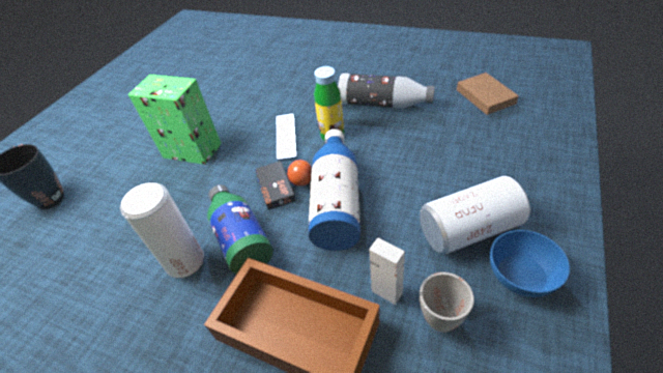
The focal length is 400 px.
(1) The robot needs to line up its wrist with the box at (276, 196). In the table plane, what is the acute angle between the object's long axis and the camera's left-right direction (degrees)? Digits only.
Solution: 71
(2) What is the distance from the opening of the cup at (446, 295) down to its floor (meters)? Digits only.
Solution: 0.05
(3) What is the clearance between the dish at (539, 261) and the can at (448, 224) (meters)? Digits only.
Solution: 0.01
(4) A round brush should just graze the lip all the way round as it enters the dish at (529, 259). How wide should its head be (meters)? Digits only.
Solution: 0.08
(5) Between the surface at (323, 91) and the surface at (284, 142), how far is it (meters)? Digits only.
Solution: 0.12
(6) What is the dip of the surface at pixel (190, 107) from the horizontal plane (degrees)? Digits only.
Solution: 90
